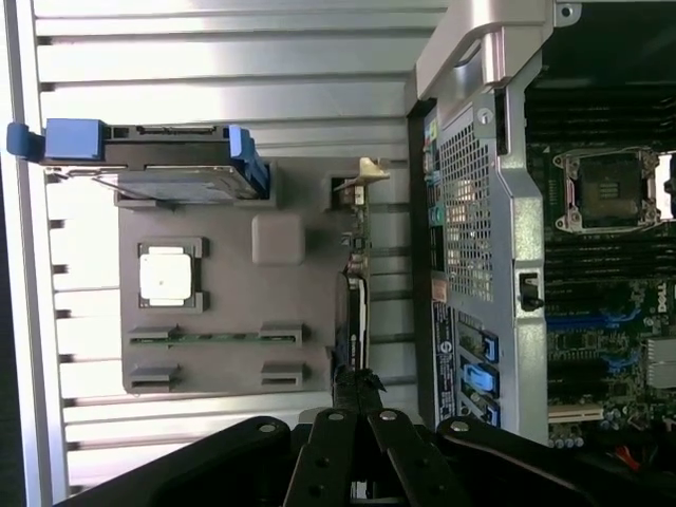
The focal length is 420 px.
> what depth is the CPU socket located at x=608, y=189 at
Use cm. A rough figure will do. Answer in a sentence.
The camera is separated from the CPU socket located at x=608, y=189 by 37 cm.
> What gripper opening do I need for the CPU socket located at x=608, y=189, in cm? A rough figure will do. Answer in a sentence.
The CPU socket located at x=608, y=189 is approximately 8 cm in width.
